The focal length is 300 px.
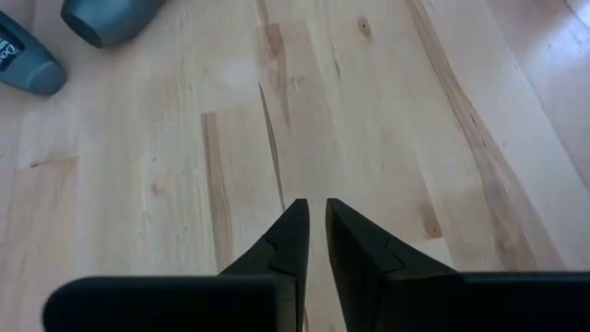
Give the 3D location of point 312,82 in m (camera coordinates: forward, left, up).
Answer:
(0.208, -0.014, 0.056)

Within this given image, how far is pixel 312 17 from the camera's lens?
0.743 ft

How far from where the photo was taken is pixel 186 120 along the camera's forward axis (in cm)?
20.6

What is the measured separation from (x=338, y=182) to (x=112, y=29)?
19.2 cm

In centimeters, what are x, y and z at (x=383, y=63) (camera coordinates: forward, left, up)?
(20.9, -6.3, 7.0)

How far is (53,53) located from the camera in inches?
9.23

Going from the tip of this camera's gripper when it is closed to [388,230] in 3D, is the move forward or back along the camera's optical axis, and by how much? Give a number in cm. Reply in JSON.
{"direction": "forward", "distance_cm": 6.4}

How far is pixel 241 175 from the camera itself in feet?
0.62

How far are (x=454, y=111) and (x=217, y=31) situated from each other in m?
0.18

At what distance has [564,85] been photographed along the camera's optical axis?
19.3cm

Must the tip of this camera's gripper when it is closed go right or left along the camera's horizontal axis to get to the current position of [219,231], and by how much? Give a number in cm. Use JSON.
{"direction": "left", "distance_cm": 5.5}

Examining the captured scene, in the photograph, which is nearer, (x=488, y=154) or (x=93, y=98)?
(x=488, y=154)

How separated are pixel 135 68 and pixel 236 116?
9.1 centimetres

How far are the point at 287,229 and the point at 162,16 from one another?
23.2 cm

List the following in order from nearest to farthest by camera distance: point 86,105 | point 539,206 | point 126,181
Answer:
point 539,206 < point 126,181 < point 86,105

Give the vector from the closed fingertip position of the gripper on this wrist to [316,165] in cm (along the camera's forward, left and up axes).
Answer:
(8.0, -0.4, 1.7)

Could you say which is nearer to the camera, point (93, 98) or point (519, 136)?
point (519, 136)

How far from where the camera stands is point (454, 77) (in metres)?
0.20

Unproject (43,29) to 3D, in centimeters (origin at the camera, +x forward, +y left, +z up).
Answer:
(24.3, 20.4, 10.9)

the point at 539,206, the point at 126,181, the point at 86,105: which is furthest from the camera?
the point at 86,105

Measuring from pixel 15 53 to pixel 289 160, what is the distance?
0.20m

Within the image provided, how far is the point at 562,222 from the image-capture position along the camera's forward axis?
16.7 cm

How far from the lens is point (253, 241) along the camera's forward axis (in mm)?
176

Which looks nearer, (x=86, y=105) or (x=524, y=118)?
(x=524, y=118)

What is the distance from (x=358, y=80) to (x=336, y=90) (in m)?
0.02

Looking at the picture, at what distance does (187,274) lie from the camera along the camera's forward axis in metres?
0.17

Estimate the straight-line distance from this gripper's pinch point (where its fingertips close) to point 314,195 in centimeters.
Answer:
7.3
